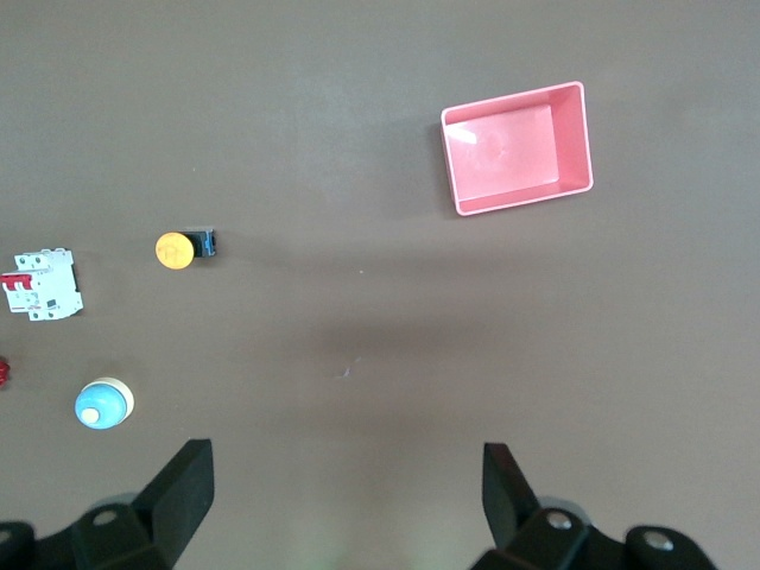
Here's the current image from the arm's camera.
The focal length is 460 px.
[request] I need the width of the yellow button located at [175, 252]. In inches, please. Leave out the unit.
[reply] 1.6
